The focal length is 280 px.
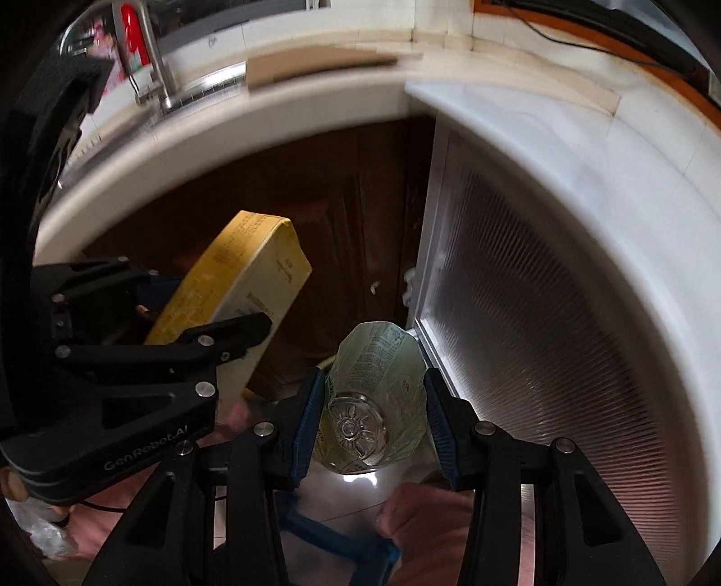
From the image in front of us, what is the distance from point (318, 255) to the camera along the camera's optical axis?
0.323m

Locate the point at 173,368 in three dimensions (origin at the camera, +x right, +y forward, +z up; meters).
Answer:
(-0.076, 0.085, -0.024)

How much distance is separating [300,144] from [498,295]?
201 mm

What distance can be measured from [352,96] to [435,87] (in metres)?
0.062

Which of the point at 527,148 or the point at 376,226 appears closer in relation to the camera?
the point at 527,148

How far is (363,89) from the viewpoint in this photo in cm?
15.8

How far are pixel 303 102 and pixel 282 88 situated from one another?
20 mm

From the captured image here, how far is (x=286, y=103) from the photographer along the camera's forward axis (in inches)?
5.91

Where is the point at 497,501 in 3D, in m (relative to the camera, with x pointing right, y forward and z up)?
(0.029, 0.046, -0.044)

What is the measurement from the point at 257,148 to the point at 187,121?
65mm

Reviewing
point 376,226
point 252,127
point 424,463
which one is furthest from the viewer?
point 424,463

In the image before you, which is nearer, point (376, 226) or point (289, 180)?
point (289, 180)

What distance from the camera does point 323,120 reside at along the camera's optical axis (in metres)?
0.172

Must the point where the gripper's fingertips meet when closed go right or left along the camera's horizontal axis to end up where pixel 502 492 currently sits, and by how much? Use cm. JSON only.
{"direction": "right", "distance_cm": 3.0}

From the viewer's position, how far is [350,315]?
47.3cm

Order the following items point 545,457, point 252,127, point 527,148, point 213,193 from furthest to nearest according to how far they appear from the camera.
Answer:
1. point 213,193
2. point 252,127
3. point 527,148
4. point 545,457

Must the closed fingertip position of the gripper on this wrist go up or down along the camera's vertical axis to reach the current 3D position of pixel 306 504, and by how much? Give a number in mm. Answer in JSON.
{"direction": "down", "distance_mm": 483}

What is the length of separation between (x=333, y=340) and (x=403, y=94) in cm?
44.1

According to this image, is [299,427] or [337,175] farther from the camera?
[337,175]

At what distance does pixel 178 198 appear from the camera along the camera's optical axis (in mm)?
181

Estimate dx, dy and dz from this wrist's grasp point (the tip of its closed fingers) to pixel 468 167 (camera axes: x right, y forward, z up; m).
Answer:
(0.067, 0.034, 0.132)

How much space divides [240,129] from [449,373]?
35.9cm

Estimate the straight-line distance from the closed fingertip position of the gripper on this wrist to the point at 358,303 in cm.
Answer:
32.0

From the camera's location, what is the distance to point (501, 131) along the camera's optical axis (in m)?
0.111

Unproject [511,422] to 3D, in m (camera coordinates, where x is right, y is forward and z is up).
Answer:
(0.144, 0.238, -0.118)

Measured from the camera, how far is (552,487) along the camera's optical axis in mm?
51

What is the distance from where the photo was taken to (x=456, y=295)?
284 mm
